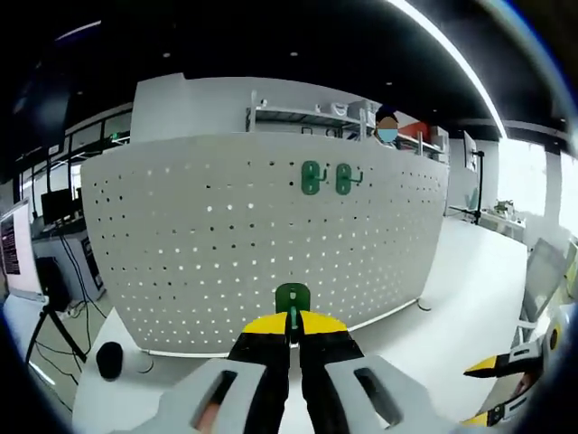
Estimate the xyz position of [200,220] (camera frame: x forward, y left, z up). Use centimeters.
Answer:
(21.8, 11.1, 0.4)

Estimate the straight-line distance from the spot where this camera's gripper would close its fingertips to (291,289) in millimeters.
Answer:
6

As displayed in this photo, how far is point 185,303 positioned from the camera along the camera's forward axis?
0.24 meters

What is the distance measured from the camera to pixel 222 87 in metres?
2.10

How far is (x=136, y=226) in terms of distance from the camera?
19.3 centimetres

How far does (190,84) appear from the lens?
1.91 meters

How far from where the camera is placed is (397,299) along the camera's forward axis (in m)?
0.39

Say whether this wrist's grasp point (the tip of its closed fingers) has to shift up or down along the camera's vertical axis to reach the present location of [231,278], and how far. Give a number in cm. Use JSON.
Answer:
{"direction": "down", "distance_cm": 2.6}

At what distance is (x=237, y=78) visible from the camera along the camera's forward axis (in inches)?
83.78

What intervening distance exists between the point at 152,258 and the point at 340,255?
0.28 metres

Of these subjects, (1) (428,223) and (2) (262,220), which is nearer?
(2) (262,220)

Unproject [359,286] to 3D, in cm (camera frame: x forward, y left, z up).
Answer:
(32.6, -12.9, -11.7)

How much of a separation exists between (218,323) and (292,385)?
0.17m

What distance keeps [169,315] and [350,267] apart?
1.025 feet

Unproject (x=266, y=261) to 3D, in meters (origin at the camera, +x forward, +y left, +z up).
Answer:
(0.258, 0.033, -0.053)

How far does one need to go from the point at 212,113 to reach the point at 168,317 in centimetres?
270.7

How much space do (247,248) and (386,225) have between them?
23.3 cm

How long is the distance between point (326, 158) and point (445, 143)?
16.297 ft

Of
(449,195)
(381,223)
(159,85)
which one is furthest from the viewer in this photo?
(449,195)

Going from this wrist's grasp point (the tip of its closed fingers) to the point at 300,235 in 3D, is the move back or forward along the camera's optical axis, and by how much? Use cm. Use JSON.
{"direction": "forward", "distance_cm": 13.7}

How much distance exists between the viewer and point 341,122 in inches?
95.55

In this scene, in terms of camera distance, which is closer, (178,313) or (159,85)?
(178,313)

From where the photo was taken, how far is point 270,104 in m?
2.40

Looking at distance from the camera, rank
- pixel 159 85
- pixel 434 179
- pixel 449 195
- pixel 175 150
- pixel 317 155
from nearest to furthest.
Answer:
1. pixel 175 150
2. pixel 317 155
3. pixel 434 179
4. pixel 159 85
5. pixel 449 195

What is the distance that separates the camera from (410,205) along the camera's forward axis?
0.31m

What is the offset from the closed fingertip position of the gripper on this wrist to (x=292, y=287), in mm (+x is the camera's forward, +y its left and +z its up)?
(2, -4, 7)

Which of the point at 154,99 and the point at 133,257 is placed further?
the point at 154,99
